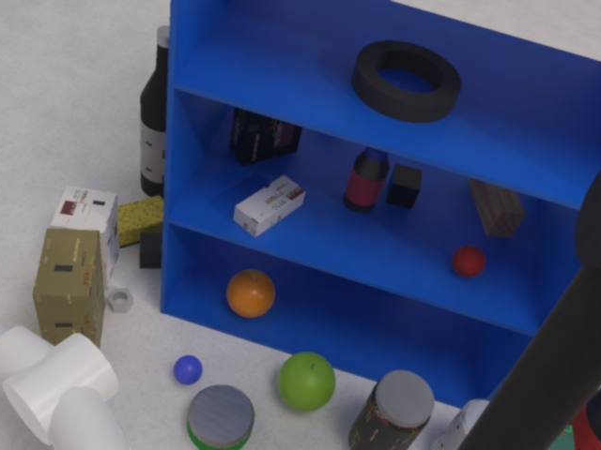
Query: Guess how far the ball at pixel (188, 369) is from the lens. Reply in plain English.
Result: The ball at pixel (188, 369) sits 82.0 cm from the camera.
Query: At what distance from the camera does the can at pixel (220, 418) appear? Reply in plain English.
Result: The distance between the camera and the can at pixel (220, 418) comes out to 78.7 cm.
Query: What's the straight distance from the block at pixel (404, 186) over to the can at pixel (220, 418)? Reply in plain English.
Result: The block at pixel (404, 186) and the can at pixel (220, 418) sit about 38.1 cm from each other.
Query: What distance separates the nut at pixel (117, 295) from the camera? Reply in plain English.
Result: The depth at the nut at pixel (117, 295) is 91.0 cm.
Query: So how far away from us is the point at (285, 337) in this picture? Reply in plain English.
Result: The estimated depth of the point at (285, 337) from the camera is 91.8 cm.
